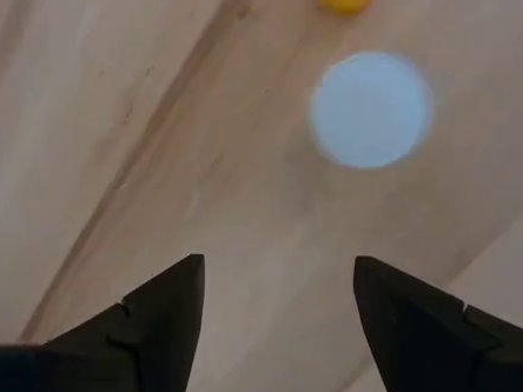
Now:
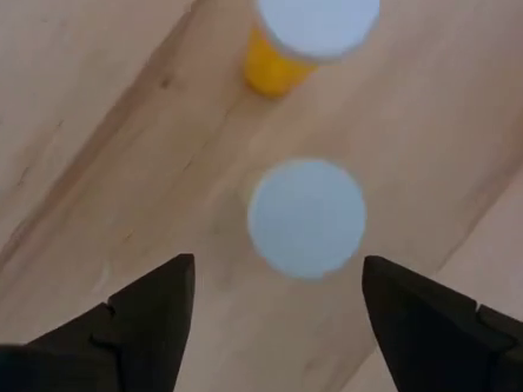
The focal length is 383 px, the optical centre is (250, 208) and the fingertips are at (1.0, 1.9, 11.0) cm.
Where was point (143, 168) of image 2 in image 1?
[226, 97]
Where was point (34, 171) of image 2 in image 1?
[135, 108]
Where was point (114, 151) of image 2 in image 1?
[200, 83]
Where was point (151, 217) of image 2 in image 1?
[235, 142]
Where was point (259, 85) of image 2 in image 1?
[335, 1]
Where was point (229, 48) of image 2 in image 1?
out of view
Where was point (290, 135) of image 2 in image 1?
[369, 52]
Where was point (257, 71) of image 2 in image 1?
out of view
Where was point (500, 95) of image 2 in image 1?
out of view
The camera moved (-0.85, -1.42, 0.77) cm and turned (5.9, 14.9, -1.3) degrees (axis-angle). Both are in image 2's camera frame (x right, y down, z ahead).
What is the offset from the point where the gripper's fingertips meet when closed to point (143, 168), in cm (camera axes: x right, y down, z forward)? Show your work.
Same point in image 1: (226, 97)
Lens distortion: small
With the camera's turn undone = (226, 97) rotated by (-5.9, -14.9, 1.3) degrees = (126, 133)
Parallax in y = 133 - 168 = -35 px
Pixels from centre = 133 - 208 = -75 px
Depth = (focal length × move down - pixels from centre × move ahead) / parallax = (383 × (-1.42) - (-75) × 0.77) / (-35) = (-543.86 - (-57.75)) / (-35) = -486.11 / (-35) = 13.9 cm
Right of the camera = (x - centre x) × depth / focal length = (143 - 250) × 13.9 / 383 = -3.9 cm
Down from the camera = (y - centre y) × depth / focal length = (168 - 208) × 13.9 / 383 = -1.5 cm
Offset = (right, down, depth) - fingertips = (-3.9, -1.5, 13.9) - (1.0, 1.9, 11.0) = (-4.9, -3.4, 2.9) cm
Would closing now pinch that exact spot? no
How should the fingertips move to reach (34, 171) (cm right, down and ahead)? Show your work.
Same point in image 1: (135, 108)
Lens distortion: small
With the camera's turn undone = (135, 108) rotated by (-5.9, -14.9, 1.3) degrees = (21, 136)
Parallax in y = 136 - 171 = -35 px
Pixels from centre = 136 - 208 = -72 px
Depth = (focal length × move down - pixels from centre × move ahead) / parallax = (383 × (-1.42) - (-72) × 0.77) / (-35) = (-543.86 - (-55.44)) / (-35) = -488.42 / (-35) = 14.0 cm
Right of the camera = (x - centre x) × depth / focal length = (34 - 250) × 14.0 / 383 = -7.9 cm
Down from the camera = (y - centre y) × depth / focal length = (171 - 208) × 14.0 / 383 = -1.4 cm
Offset = (right, down, depth) - fingertips = (-7.9, -1.4, 14.0) - (1.0, 1.9, 11.0) = (-8.9, -3.3, 3.0) cm
Would closing now pinch that exact spot? no
